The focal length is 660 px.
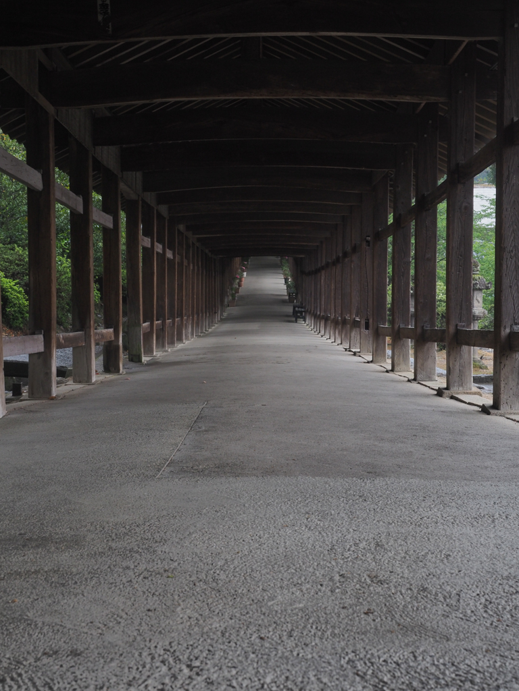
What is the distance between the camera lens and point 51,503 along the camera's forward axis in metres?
3.19

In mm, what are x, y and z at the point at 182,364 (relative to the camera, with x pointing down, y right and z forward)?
(329, -1311, 11359)

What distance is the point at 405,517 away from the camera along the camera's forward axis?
9.70ft

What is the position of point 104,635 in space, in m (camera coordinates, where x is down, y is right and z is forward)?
(0.81, -0.43, 1.84)

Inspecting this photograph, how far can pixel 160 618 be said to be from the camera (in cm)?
195

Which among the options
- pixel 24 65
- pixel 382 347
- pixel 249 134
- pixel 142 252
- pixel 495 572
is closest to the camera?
pixel 495 572

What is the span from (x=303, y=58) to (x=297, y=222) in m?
9.65

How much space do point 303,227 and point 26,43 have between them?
47.9ft

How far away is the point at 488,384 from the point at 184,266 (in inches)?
354

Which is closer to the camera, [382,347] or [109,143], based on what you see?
[109,143]

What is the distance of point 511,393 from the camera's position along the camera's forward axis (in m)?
6.14

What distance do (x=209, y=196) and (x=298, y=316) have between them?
1942 cm

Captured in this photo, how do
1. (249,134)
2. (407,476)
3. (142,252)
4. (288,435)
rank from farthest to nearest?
(142,252) > (249,134) > (288,435) > (407,476)

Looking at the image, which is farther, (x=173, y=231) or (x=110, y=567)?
(x=173, y=231)

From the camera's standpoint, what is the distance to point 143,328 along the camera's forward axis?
1337 cm

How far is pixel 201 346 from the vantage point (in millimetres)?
16484

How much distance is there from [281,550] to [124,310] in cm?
2402

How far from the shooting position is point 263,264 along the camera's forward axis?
76.9 m

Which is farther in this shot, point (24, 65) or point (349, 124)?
point (349, 124)

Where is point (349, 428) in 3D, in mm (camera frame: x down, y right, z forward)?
(645, 703, 5180)

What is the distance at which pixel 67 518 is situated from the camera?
2.96 m

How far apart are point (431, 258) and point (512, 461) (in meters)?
5.27

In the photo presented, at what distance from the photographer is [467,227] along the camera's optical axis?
7.59 meters
